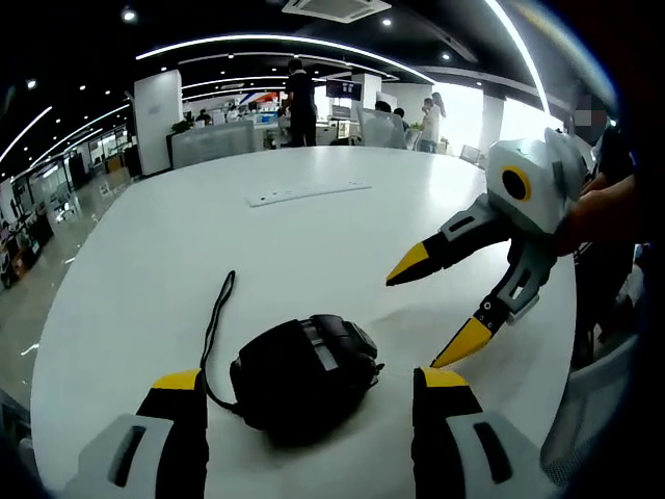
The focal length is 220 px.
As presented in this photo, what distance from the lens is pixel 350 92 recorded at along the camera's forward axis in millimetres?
4048

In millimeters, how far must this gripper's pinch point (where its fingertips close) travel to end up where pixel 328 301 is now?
116

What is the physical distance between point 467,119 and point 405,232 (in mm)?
5518

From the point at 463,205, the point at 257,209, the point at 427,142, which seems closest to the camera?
the point at 257,209

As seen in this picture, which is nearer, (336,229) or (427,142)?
(336,229)

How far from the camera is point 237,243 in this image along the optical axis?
304 millimetres

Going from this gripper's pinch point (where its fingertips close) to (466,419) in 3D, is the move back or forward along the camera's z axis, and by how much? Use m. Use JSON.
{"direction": "back", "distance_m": 0.070}

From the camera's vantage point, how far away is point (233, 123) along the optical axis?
944 millimetres

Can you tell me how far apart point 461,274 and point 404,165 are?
0.654 meters

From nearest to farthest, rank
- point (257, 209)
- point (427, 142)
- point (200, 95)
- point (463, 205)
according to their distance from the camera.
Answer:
point (257, 209) < point (463, 205) < point (427, 142) < point (200, 95)

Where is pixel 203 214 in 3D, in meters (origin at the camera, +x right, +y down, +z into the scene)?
(-0.229, -0.094, 0.376)

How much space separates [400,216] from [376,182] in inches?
8.01

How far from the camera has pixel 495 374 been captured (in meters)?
0.153

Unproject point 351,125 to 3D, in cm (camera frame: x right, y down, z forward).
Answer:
(54.1, -248.1, 338.5)

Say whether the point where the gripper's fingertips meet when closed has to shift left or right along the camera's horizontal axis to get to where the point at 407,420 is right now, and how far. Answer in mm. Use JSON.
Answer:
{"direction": "right", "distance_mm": 65}

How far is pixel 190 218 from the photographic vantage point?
363 millimetres

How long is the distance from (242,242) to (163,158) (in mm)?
4945

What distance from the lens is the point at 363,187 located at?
513mm

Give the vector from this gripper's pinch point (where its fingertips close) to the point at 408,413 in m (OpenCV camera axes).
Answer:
(0.067, 0.062, 0.022)

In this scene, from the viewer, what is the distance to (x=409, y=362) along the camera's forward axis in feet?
0.576

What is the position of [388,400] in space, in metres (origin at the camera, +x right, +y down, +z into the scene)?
(0.054, 0.111, 0.148)

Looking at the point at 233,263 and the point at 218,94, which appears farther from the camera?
the point at 218,94

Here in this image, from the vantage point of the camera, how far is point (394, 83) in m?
4.614

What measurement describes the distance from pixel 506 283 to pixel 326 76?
295.68 inches

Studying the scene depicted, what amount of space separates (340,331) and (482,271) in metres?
0.299

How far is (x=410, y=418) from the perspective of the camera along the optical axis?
134mm

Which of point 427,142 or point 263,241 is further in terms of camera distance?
point 427,142
